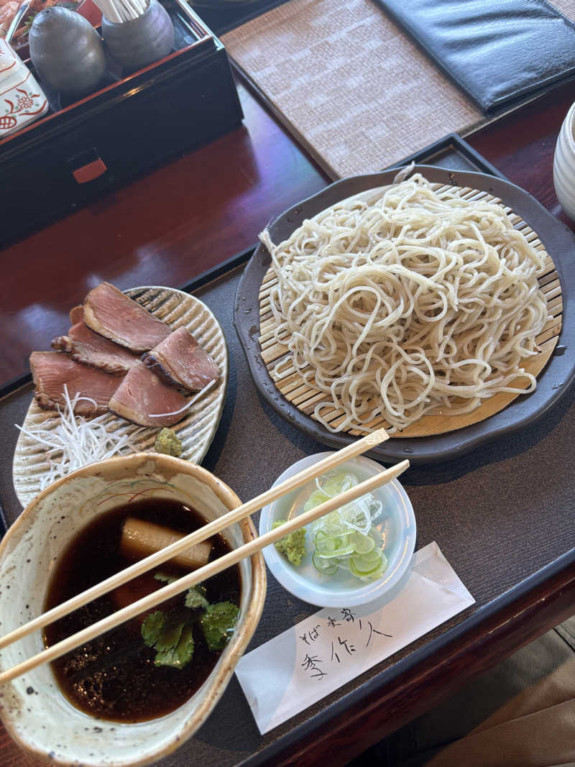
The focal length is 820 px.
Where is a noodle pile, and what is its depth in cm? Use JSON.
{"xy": [408, 306], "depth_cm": 52.8}
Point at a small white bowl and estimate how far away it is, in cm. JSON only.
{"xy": [342, 580], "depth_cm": 47.5}
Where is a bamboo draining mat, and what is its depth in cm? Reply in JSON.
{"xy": [427, 423], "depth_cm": 51.2}
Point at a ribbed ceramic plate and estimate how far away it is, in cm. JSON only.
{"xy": [146, 437], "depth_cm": 55.2}
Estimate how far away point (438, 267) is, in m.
0.531
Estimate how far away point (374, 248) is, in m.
0.544
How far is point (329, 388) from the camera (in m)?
0.533
